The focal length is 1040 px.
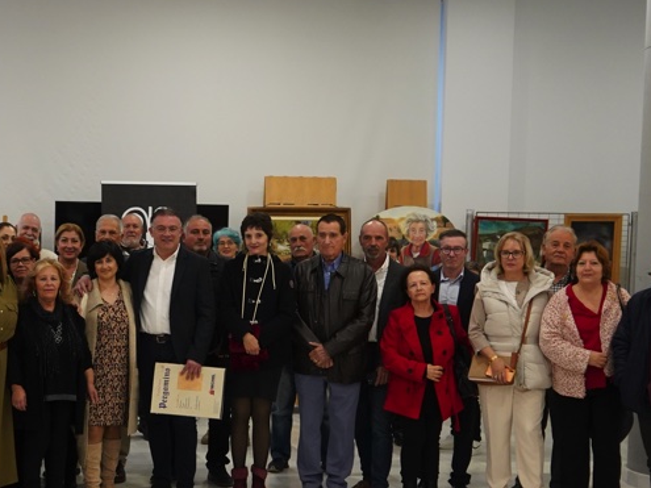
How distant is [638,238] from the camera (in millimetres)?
7435

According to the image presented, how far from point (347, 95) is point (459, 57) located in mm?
1289

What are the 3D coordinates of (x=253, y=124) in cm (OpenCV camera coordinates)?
(-81, -131, 1153)

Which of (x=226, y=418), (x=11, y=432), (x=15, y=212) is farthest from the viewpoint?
(x=15, y=212)

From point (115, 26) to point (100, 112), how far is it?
3.03 ft

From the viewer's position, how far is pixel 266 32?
11.6 metres

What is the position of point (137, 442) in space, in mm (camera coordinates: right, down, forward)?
(-1524, 1621, 8279)

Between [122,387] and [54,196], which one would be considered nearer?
[122,387]

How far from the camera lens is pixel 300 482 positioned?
655 cm

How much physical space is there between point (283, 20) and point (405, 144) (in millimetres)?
1930

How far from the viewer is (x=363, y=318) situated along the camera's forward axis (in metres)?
6.14

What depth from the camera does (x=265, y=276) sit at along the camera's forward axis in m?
6.03

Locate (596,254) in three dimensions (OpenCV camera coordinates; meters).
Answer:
(1.45, 0.07, 6.00)

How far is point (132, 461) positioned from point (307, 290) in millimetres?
2171

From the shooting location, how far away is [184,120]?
11.3 metres

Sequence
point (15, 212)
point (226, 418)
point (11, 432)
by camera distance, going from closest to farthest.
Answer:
1. point (11, 432)
2. point (226, 418)
3. point (15, 212)

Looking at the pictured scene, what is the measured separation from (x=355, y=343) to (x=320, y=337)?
21 cm

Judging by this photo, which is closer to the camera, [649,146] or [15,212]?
[649,146]

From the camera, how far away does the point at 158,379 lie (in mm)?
5782

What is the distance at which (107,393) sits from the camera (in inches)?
225

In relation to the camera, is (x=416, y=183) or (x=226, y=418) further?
(x=416, y=183)

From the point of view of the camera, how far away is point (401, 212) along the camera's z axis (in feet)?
37.9

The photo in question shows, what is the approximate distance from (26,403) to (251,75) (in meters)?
6.74
